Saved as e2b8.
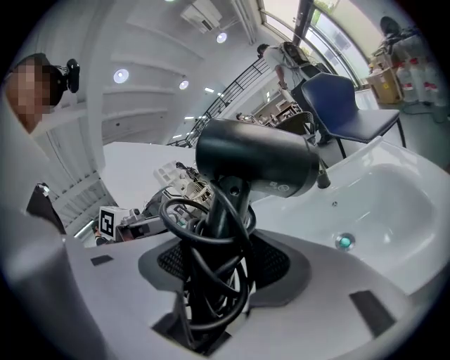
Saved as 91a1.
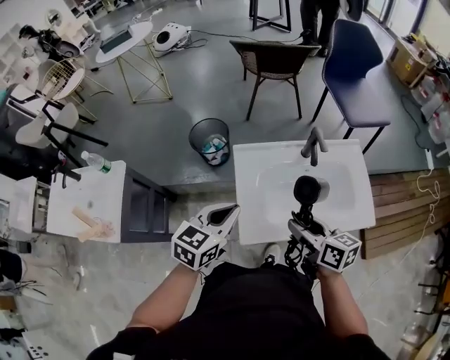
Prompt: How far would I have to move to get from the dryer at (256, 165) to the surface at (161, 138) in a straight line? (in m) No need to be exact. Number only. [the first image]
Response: 8.8

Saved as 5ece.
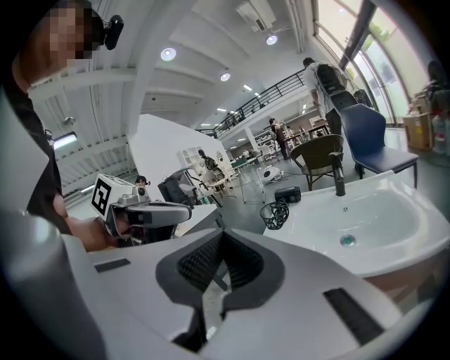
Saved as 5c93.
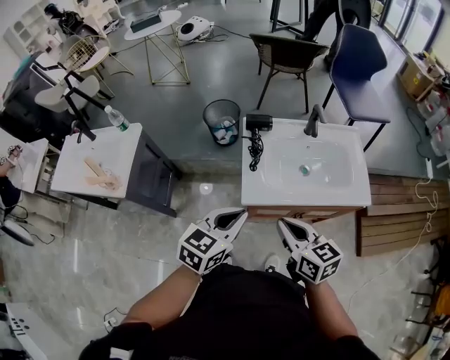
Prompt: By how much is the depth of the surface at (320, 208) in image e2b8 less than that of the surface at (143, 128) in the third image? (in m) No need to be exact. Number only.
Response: 2.1

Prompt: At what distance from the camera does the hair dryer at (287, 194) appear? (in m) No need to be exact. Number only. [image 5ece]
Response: 0.4

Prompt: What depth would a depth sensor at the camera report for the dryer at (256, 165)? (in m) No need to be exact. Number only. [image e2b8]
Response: 0.1

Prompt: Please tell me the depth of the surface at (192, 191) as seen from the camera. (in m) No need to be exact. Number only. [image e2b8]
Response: 2.8

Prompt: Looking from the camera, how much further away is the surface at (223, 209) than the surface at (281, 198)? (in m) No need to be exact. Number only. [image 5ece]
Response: 1.5

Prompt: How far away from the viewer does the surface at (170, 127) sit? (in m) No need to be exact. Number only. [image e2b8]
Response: 6.6

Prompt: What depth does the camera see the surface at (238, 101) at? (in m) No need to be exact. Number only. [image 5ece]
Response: 6.2

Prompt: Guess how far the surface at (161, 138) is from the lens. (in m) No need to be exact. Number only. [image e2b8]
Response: 6.9

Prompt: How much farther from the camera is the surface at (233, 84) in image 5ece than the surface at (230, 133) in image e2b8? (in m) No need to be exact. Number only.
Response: 4.9

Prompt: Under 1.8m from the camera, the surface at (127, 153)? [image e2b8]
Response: No.

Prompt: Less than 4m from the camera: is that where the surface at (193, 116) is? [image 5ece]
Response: No.

